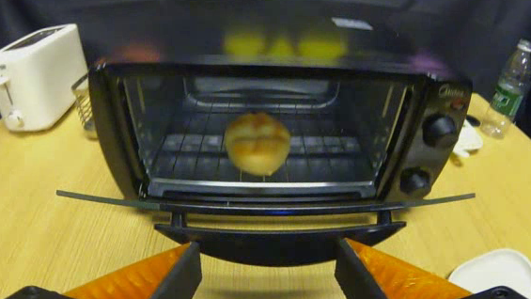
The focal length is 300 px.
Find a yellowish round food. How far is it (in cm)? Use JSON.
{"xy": [257, 133], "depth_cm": 28.8}
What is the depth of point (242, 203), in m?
0.282
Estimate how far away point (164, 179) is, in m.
0.289
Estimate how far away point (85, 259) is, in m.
0.228
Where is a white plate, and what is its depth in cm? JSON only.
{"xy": [503, 267], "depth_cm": 22.3}
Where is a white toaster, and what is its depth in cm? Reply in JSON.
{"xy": [36, 68], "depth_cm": 36.3}
